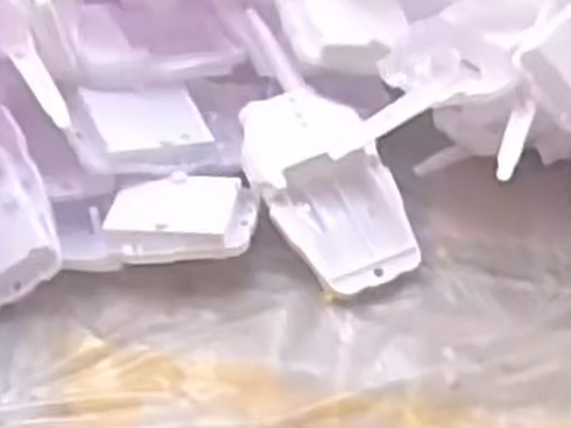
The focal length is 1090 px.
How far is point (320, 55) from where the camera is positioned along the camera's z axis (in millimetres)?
539

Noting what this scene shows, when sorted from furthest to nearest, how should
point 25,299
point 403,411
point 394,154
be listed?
1. point 394,154
2. point 25,299
3. point 403,411

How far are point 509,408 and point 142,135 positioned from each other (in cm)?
21.5

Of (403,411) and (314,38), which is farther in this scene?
(314,38)

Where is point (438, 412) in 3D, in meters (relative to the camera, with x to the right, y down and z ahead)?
(0.064, 0.083, 0.458)

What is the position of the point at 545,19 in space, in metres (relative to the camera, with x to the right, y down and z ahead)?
(0.124, -0.093, 0.517)

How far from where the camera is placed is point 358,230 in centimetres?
52.2

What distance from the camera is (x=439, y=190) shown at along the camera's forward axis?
1.829ft

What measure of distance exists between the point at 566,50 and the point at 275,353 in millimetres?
195

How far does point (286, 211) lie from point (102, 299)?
0.309 feet

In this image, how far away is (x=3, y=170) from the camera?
1.654 feet

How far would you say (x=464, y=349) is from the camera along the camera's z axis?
48.1 centimetres

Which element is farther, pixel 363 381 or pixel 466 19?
pixel 466 19

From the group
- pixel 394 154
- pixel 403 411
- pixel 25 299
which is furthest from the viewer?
pixel 394 154

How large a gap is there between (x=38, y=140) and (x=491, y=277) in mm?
229

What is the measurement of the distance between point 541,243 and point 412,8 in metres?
0.15

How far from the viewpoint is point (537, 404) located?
460 mm

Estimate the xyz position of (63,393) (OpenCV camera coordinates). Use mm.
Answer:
(-93, 75, 466)

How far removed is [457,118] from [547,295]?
0.11 m

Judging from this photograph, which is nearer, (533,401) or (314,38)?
(533,401)

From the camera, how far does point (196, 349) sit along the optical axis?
48.6cm

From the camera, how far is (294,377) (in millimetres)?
473

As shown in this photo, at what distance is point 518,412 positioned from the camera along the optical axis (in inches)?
18.02
